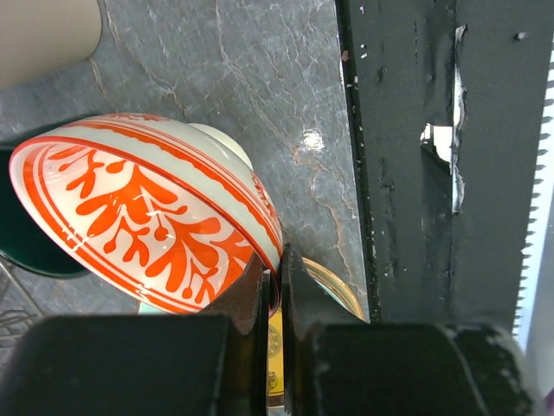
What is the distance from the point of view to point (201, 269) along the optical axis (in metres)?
0.174

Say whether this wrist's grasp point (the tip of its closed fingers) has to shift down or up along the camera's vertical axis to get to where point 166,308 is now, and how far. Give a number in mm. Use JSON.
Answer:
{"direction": "down", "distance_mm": 33}

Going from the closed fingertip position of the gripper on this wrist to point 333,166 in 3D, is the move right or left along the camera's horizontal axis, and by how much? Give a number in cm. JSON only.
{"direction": "right", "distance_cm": 3.9}

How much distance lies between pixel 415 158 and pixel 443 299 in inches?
5.36

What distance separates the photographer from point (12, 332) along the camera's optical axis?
1.260 ft

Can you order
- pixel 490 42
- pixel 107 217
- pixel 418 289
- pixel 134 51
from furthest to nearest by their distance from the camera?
pixel 418 289, pixel 134 51, pixel 490 42, pixel 107 217

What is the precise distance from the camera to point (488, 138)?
0.223 m

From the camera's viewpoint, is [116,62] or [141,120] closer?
[141,120]

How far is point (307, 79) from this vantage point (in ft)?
0.724

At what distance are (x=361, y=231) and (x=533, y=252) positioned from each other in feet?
0.441

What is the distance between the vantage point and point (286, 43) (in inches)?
8.33

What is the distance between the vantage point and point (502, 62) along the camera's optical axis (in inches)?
7.90

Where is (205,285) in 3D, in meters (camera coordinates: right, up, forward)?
(-0.039, -0.039, 0.173)

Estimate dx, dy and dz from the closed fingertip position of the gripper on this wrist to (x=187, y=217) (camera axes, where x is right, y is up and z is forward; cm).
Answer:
(-4.5, 1.4, 2.0)

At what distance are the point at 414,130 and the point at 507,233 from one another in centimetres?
11.3

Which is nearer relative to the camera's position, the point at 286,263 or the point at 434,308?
the point at 286,263

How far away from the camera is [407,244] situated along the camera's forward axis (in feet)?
0.891

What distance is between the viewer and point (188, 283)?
0.175 meters

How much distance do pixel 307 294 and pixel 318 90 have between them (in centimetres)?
16.8

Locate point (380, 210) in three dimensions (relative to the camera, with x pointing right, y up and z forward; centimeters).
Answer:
(7.6, -0.1, 26.0)

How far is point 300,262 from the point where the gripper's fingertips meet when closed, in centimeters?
3.1

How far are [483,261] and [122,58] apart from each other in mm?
308

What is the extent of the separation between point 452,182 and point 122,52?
0.244 metres

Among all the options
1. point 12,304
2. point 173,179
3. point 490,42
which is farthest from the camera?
point 12,304

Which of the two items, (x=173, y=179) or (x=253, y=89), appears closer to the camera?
(x=173, y=179)

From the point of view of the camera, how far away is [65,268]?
215 millimetres

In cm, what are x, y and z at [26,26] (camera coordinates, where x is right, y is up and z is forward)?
(-11.9, 8.5, 15.6)
